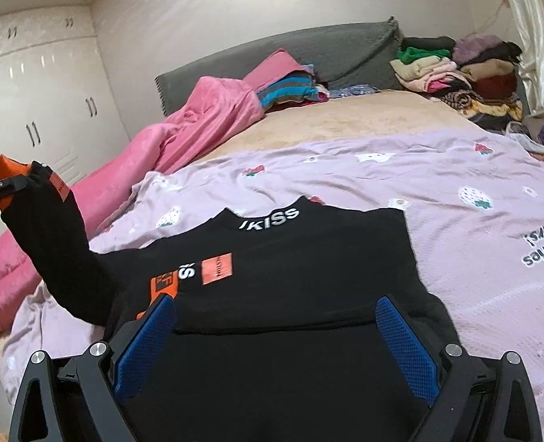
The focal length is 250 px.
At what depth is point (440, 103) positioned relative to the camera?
1.116m

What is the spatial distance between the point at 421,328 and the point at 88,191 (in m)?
0.889

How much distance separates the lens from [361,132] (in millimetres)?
766

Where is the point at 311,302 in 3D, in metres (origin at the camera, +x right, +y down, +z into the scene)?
(0.040, 0.082, 0.240)

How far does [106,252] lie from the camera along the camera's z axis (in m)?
0.439

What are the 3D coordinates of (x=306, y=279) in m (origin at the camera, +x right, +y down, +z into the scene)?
(0.038, 0.065, 0.268)

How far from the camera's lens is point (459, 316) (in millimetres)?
174

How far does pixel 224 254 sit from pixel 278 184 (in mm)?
224

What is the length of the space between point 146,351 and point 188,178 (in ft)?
2.327

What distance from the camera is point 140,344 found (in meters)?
0.073

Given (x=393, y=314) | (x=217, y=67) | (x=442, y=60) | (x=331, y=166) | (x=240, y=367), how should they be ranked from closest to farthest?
1. (x=393, y=314)
2. (x=240, y=367)
3. (x=331, y=166)
4. (x=442, y=60)
5. (x=217, y=67)

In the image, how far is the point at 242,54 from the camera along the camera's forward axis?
175.7 centimetres

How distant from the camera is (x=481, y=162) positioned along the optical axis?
39.2cm

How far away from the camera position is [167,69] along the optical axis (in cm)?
200.9

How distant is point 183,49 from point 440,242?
258.1cm

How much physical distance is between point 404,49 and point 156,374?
6.623ft

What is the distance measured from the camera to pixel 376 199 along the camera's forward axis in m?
0.375

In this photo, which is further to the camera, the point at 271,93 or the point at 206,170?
the point at 271,93

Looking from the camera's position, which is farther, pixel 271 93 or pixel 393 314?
pixel 271 93

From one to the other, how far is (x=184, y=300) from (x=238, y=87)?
1.506 metres

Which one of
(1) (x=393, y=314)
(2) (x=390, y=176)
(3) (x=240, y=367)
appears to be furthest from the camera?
(2) (x=390, y=176)

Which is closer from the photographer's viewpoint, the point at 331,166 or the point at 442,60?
the point at 331,166

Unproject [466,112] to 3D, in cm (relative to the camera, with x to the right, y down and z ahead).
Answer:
(117.8, -67.4, 105.9)
